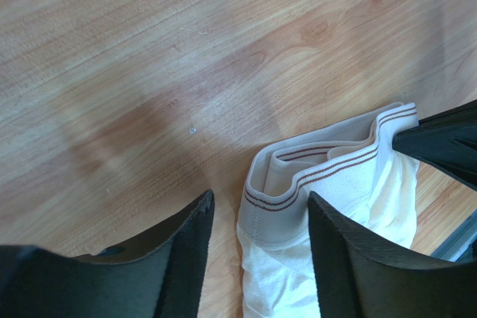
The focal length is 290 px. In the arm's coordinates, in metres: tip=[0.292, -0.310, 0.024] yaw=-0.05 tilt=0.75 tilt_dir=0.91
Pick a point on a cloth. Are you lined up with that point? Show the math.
Cloth: at (338, 161)
Where the gripper would land if it went straight down: (260, 198)
Offset right in the image ~ 0.039 m
Offset up in the image ~ 0.018 m
Image right, in the arm's axes = (cos(yaw), sin(yaw)) = (cos(-0.05), sin(-0.05)) = (0.999, -0.050)
Image up, in the arm's axes = (-sin(yaw), cos(yaw)) = (0.050, 0.999)
Move = offset right * image right + offset up * image up = 0.039 * (0.999, -0.050) + 0.018 * (0.050, 0.999) = (0.040, 0.016) m
Target = tip + move = (0.292, -0.310) + (0.040, 0.016) = (0.332, -0.294) m
Distance to move = sqrt(0.040**2 + 0.016**2) = 0.043 m
Lined up (within 0.02 m)? 0.043 >= 0.02, so no
